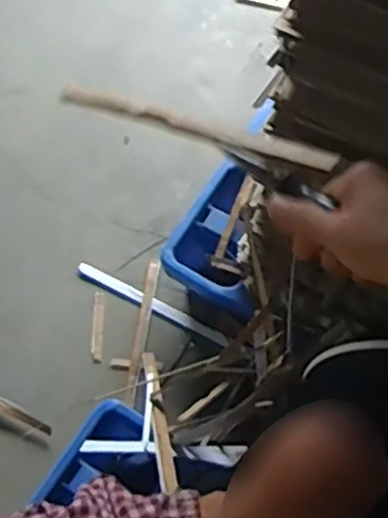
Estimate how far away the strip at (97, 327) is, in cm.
109.7
